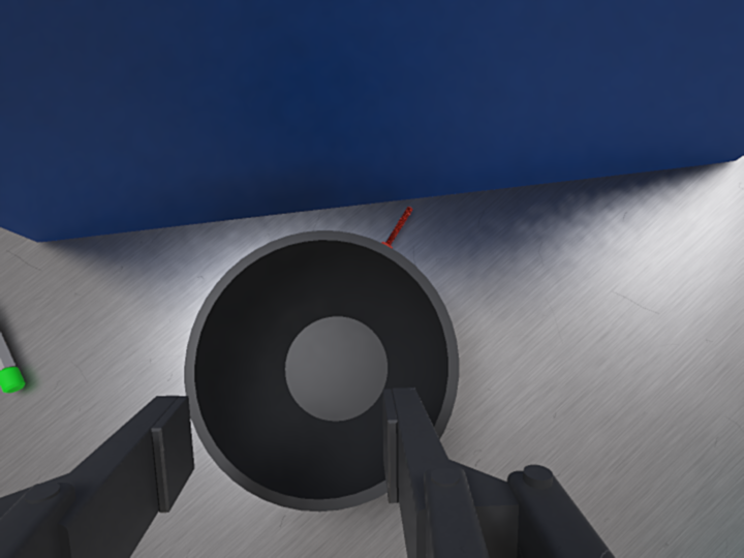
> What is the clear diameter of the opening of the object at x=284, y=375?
around 85mm
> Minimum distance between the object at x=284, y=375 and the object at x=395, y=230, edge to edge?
around 22mm
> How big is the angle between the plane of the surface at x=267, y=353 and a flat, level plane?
around 47°
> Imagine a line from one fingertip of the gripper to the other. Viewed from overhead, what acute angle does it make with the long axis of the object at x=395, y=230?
around 57°
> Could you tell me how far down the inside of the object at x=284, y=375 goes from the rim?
around 45mm
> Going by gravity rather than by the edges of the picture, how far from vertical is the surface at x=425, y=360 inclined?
around 29°
